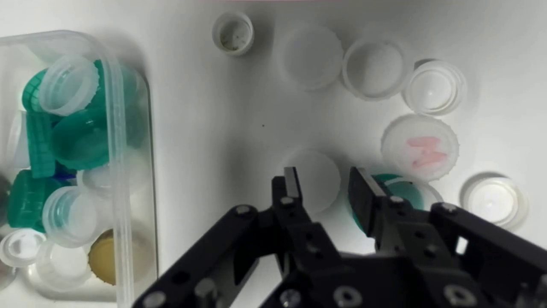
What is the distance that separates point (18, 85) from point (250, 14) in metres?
0.18

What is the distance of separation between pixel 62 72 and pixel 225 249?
6.76 inches

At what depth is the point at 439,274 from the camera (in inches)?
3.01

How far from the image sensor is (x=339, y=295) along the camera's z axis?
0.07 metres

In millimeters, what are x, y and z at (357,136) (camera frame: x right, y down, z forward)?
(56, -11, 185)

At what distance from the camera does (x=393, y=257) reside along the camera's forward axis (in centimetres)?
9.1

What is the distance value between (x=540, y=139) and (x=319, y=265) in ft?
0.57

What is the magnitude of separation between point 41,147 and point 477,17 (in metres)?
0.27

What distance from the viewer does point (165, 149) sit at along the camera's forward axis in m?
0.20

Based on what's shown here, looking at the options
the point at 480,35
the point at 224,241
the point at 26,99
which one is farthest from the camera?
the point at 26,99

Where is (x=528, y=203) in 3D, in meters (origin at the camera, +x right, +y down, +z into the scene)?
(0.152, 0.029, 0.172)

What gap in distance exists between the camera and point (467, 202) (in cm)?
17.6

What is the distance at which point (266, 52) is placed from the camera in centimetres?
19.2

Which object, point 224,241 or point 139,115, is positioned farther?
point 139,115

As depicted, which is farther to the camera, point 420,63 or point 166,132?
point 166,132

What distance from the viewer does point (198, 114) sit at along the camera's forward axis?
0.20 m

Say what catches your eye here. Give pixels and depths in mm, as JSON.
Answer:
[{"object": "pale cap", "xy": [320, 183], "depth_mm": 181}]

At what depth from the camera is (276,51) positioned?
0.19 m
